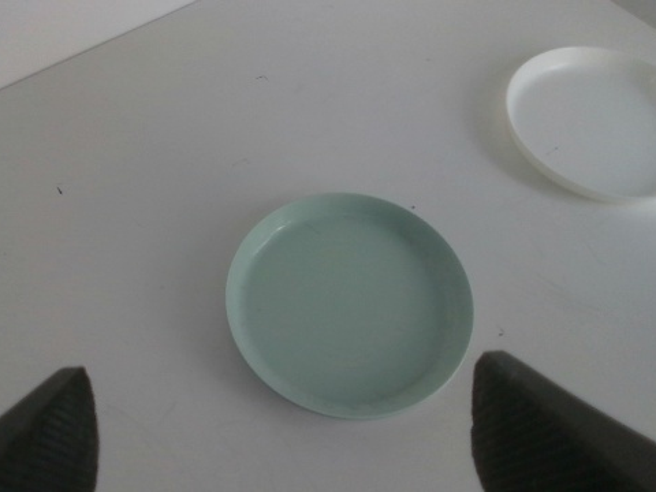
the green bowl at [349, 304] left or right of hand: right
the green bowl at [349, 304] ahead of fingertips along the gripper's pointing direction (centimeters): 35.7
